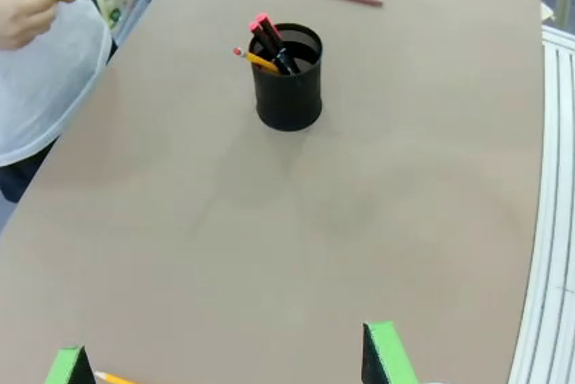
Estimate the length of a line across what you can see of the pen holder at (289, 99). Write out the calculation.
Actual size ~ 12.7 cm
Edge pixels: (285, 131), (288, 24)
Size in the image = sqrt((288 - 285)**2 + (131 - 24)**2) = 107 px
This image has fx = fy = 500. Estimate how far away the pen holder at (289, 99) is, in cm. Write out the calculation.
Depth = focal length * actual size / size in the image = 500 * 12.7 / 107 = 59.3 cm
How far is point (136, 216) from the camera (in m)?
0.572
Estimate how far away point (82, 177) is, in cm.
60.9
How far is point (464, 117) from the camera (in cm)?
56.3
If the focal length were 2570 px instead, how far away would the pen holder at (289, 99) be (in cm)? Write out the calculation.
Depth = focal length * actual size / size in the image = 2570 * 12.7 / 107 = 305.0 cm
